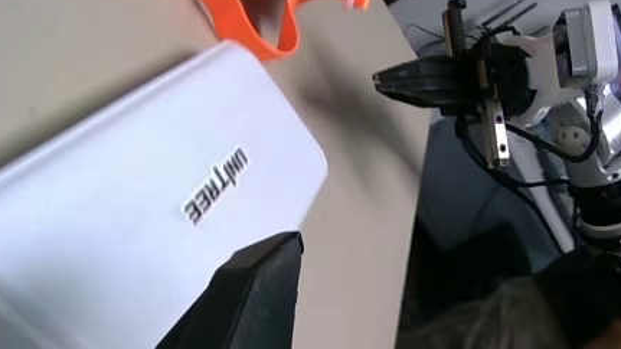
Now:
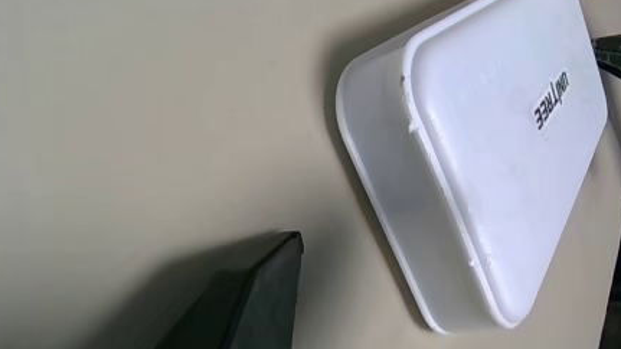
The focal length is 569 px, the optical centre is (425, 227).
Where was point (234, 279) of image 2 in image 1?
on the gripper
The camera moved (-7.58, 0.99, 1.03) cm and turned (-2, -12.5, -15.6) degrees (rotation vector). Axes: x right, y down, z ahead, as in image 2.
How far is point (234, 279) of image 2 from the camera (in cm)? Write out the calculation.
In image 1: it moves with the camera, so can't triangulate
Depth by eye: about 9.9 cm
